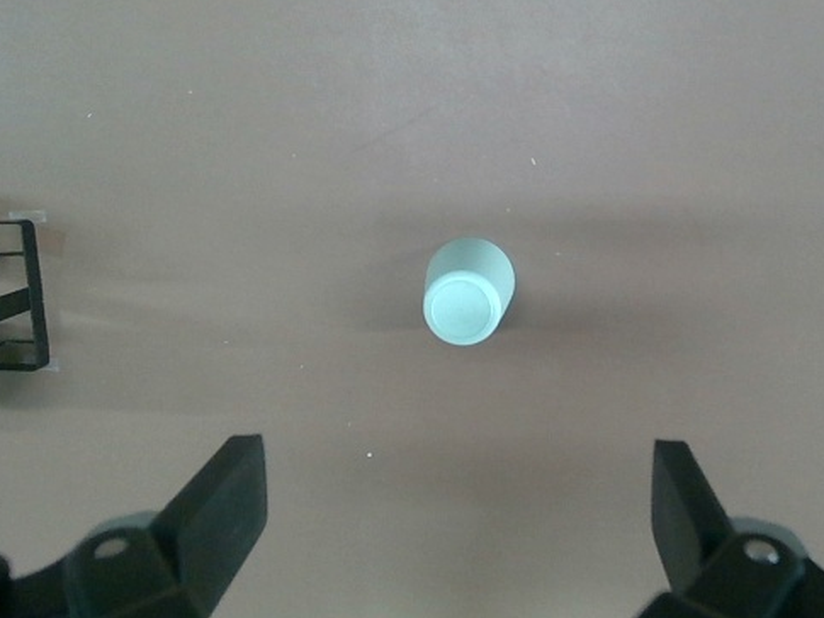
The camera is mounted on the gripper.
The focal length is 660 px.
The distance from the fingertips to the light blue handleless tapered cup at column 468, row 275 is 0.30 m.
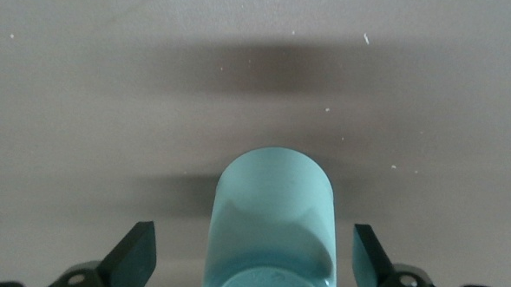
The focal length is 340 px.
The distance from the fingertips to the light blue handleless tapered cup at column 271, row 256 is 0.04 m.
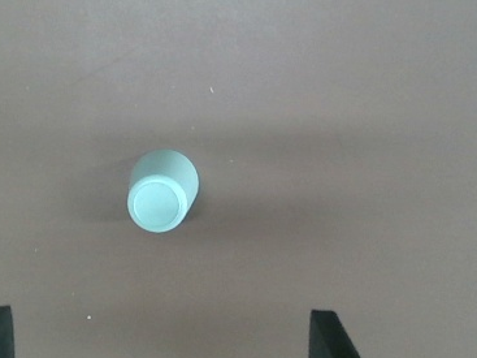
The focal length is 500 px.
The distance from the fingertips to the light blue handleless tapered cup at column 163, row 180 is 0.30 m.
